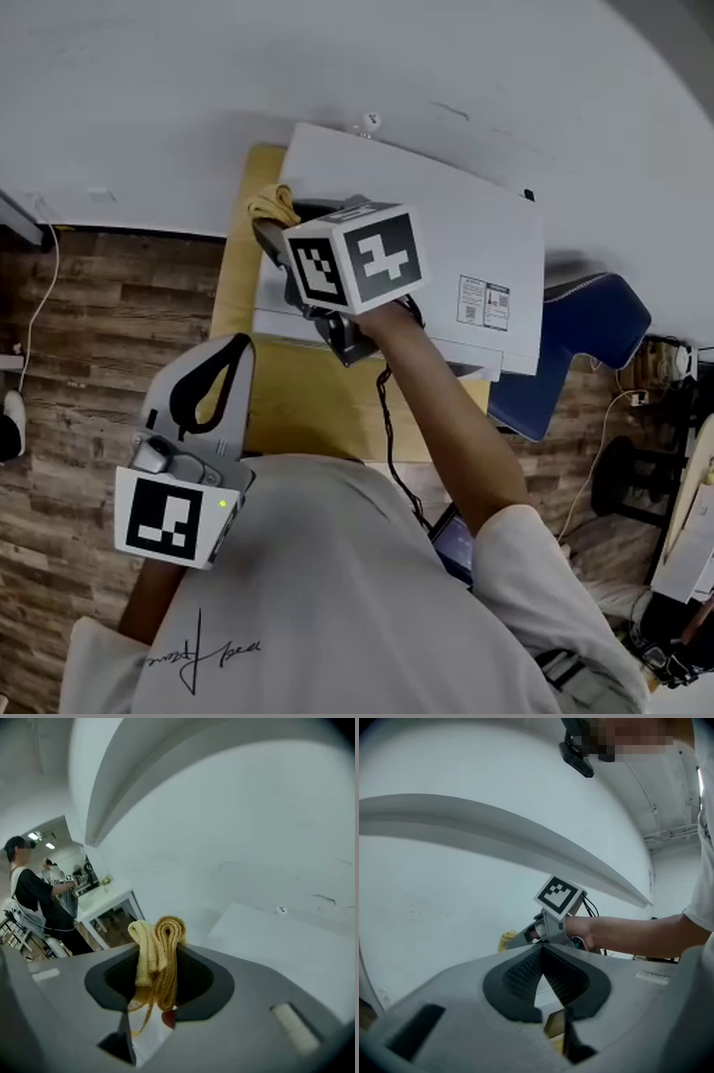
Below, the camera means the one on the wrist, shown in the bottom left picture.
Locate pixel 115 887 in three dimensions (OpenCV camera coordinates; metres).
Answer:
(-0.777, -0.103, 1.160)

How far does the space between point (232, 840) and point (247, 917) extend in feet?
0.663

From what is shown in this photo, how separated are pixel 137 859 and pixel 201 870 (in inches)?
18.18

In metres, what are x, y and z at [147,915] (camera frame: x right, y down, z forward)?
(-0.327, 0.213, 1.087)

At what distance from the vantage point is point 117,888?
3.663ft

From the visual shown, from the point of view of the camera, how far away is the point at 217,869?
0.329 m

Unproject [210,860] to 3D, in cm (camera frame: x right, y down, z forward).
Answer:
(10.8, -11.4, 33.0)

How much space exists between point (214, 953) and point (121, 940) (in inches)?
70.09

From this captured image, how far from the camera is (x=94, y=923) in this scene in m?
1.733

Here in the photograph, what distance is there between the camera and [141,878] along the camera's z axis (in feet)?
2.450

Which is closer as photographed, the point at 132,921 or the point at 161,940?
the point at 161,940

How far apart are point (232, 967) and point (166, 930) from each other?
62mm

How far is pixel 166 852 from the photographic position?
1.453ft

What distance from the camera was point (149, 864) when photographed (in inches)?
22.70

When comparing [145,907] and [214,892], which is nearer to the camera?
[214,892]

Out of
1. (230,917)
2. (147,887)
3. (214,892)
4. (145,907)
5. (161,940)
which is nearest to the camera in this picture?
(161,940)

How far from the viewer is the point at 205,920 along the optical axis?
0.486 metres

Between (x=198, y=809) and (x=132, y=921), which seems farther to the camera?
(x=132, y=921)

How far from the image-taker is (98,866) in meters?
1.534

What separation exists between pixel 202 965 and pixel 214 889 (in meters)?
0.337

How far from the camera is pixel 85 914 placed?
71.9 centimetres

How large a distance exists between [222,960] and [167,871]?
46.8cm

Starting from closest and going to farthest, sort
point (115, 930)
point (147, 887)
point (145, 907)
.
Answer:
point (147, 887)
point (145, 907)
point (115, 930)
